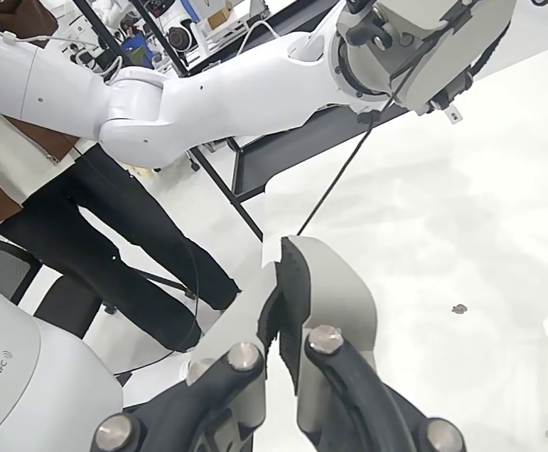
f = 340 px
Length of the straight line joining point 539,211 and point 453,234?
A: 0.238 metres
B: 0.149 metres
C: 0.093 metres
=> C
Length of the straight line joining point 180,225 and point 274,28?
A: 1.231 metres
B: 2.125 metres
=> A
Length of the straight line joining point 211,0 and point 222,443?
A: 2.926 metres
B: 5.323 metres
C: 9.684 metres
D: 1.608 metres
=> A
